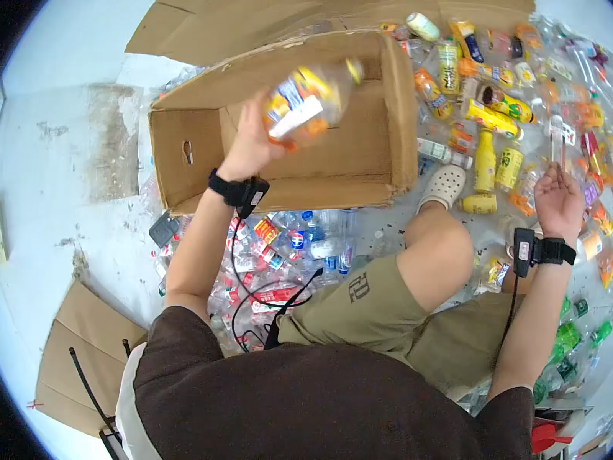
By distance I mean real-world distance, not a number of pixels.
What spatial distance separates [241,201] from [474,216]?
0.646m

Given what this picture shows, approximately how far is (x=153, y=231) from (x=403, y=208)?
3.629 ft

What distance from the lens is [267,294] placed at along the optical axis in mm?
926

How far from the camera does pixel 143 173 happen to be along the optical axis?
1016 millimetres

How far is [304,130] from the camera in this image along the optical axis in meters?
0.335

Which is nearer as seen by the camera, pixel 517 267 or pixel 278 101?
pixel 517 267

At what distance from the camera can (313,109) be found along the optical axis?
30.6 cm

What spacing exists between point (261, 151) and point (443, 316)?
0.428 meters

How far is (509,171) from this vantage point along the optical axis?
0.449 meters

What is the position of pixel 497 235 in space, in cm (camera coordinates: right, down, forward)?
(59.6, 2.2, 56.1)

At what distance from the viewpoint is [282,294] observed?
938mm

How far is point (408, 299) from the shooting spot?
30.8cm

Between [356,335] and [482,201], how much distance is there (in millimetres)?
518

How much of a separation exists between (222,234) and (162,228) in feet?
2.859

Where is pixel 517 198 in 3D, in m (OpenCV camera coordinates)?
(0.549, -0.079, 0.426)

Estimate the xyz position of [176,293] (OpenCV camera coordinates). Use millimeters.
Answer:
(-187, 90, 290)

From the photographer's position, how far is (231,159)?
1.027 ft

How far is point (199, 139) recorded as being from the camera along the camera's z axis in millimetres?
677

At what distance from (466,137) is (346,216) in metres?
0.475
